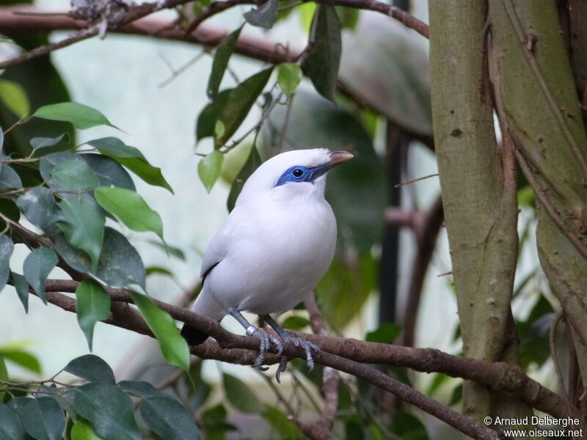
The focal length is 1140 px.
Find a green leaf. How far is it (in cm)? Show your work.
Location: (324, 52)
Opposite edges: (322, 95), (326, 4)
Span in the image = √((326 - 322)² + (95 - 4)²) = 91 px
Actual span ≈ 6.6 cm
Depth = focal length × actual span / span in the image = 1140 × 6.6 / 91 = 82.7 cm
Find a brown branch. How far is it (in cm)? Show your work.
Location: (357, 353)
Opposite edges: (45, 287), (563, 400)
Span in the image = √((563 - 45)² + (400 - 287)²) = 530 px
Actual span ≈ 32.4 cm
Depth = focal length × actual span / span in the image = 1140 × 32.4 / 530 = 69.7 cm
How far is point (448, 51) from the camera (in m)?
0.734
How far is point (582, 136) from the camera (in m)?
0.706
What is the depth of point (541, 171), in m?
0.698
